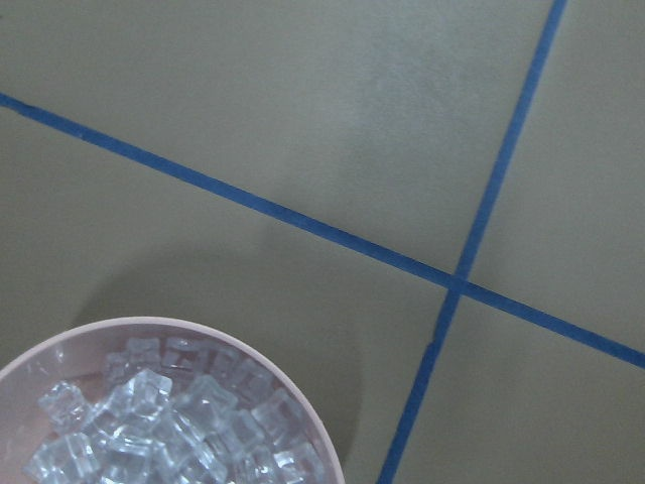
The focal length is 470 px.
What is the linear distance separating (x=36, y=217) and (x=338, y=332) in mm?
228

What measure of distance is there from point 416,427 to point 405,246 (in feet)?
0.411

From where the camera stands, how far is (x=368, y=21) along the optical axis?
13.78 inches

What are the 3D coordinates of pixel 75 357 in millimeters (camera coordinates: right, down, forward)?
(-139, 65, 259)

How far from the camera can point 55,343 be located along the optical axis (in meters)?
0.227

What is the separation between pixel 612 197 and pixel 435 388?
0.627ft

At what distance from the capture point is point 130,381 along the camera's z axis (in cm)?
27.1

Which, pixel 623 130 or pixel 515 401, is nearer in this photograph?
pixel 515 401

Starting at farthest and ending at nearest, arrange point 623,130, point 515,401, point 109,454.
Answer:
1. point 623,130
2. point 515,401
3. point 109,454

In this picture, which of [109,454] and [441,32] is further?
[441,32]

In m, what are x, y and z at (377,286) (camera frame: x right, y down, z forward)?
(0.038, 0.033, 0.331)

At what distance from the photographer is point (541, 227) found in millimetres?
338

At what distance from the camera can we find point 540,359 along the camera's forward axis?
32.9 cm

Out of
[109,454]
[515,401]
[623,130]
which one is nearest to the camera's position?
[109,454]

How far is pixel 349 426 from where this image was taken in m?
0.321

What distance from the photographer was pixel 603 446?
12.74 inches

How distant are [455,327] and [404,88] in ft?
0.584

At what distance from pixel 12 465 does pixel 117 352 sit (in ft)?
0.275

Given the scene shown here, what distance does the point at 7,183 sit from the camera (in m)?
0.332

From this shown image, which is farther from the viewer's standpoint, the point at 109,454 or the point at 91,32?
the point at 91,32

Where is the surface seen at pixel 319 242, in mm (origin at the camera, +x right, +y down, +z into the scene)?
(-3, 1, 333)

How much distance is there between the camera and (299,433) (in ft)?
0.872

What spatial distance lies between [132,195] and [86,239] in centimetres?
4.5
